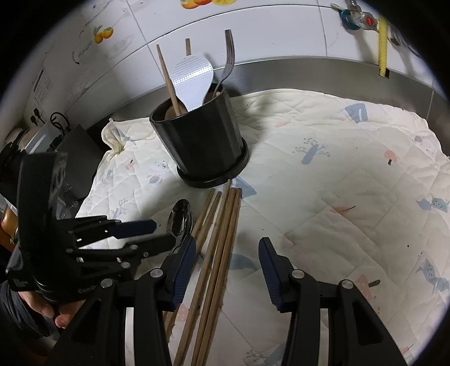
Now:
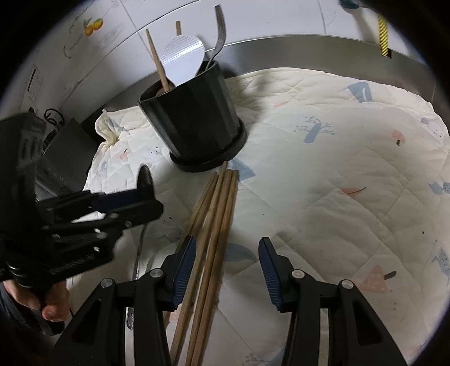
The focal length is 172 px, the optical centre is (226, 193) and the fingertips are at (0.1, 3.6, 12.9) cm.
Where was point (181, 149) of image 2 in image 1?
[189, 167]
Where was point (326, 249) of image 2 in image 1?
[319, 261]
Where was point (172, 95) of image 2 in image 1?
[184, 119]
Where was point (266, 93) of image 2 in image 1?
[268, 113]
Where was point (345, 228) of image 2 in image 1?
[335, 242]
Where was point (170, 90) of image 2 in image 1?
[184, 115]
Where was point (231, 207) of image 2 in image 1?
[234, 222]
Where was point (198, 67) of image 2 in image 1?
[208, 89]
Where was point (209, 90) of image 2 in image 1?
[218, 116]
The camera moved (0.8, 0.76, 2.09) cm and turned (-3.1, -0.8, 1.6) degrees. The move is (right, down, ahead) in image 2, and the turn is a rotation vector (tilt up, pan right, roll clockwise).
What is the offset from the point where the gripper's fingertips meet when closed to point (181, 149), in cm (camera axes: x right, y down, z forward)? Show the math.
In image 1: (189, 167)
Lens distortion: too large to triangulate
Estimated depth ≈ 19.3 cm
Right of the camera ≈ -5.2 cm
Down from the camera ≈ -5.1 cm
From the fingertips = (right, down, depth) - fingertips = (-5.2, -5.1, 19.3) - (0.1, 3.6, 12.9) = (-5.3, -8.7, 6.4) cm
Between the fingers? no
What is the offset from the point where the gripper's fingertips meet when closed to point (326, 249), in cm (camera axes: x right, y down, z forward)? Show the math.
In image 1: (319, 261)
Lens distortion: too large to triangulate
Estimated depth ≈ 12.0 cm
Right of the camera ≈ 8.3 cm
Down from the camera ≈ 4.7 cm
From the fingertips = (right, down, depth) - fingertips = (8.3, 4.7, 12.0) - (0.1, 3.6, 12.9) = (8.2, 1.1, -0.9) cm
Between the fingers? no
